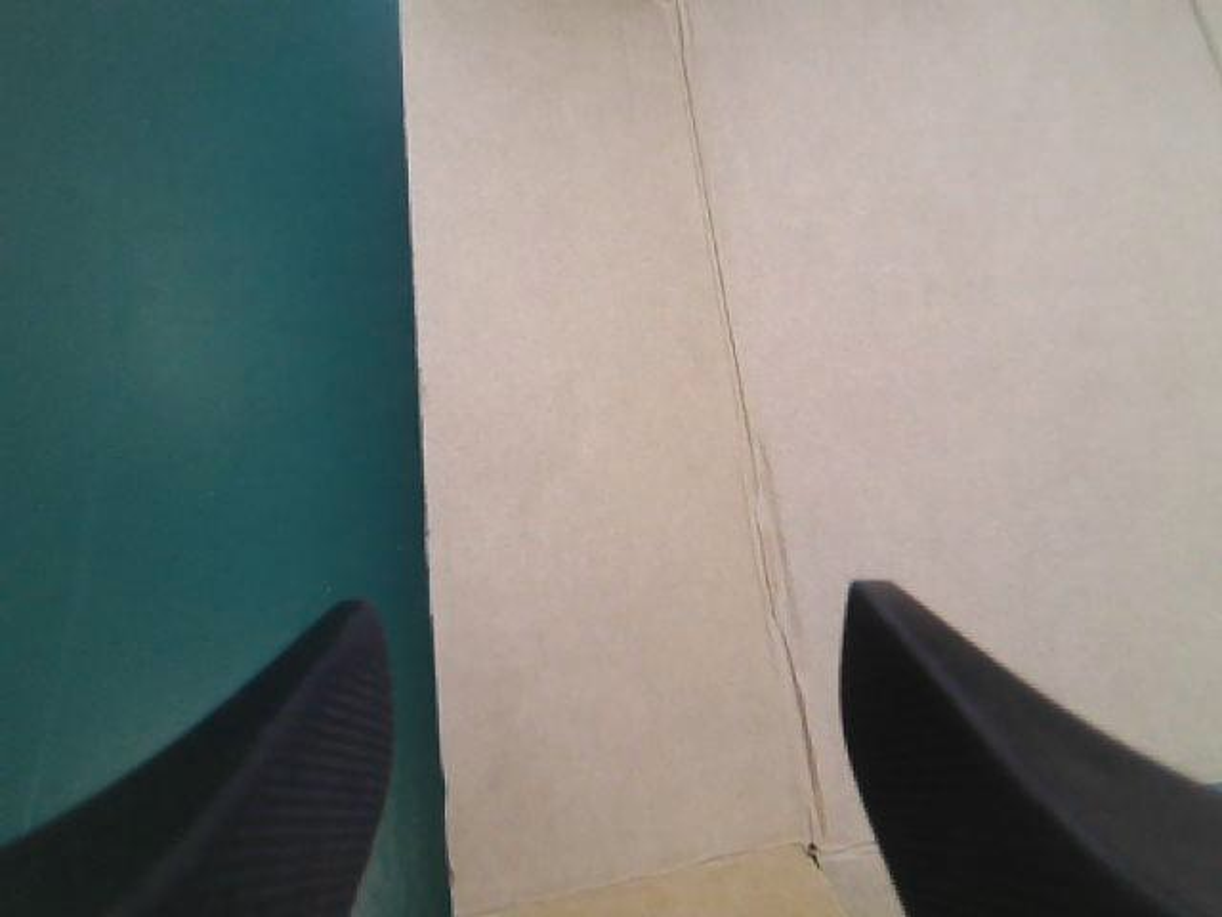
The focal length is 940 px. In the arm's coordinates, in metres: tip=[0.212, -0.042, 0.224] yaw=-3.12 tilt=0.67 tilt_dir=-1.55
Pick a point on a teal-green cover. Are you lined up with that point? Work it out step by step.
Teal-green cover: pixel (210, 409)
Where the gripper would land if lowered vertically: (612, 687)
Error right in the picture ≈ -0.129 m
Error up in the picture ≈ 0.091 m
Picture right, in the arm's axes = (cos(yaw), sin(yaw)) = (cos(-3.12), sin(-3.12)) = (-1.000, -0.022)
Picture up, in the arm's axes = (-sin(yaw), cos(yaw)) = (0.022, -1.000)
Move = error right × picture right + error up × picture up = -0.129 × (-1.000, -0.022) + 0.091 × (0.022, -1.000) = (0.131, -0.088) m
New position = tip + move = (0.212, -0.042) + (0.131, -0.088) = (0.343, -0.130) m
Distance to move = √(0.131² + (-0.088)²) = 0.158 m
Lined up (within 0.02 m)? 0.158 ≥ 0.02, so no
